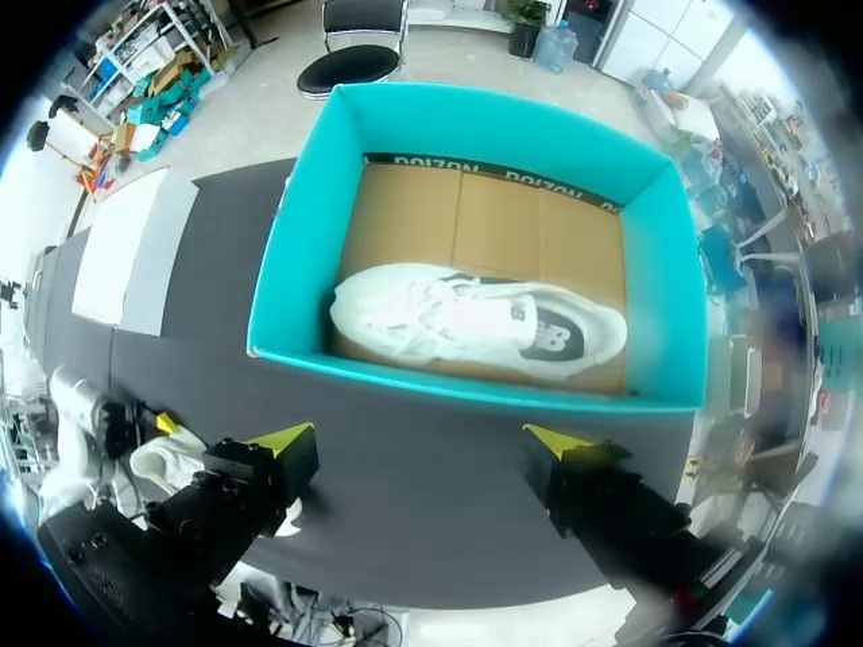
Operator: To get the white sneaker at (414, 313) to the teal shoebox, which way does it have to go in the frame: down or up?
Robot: up
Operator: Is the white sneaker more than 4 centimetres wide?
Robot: yes
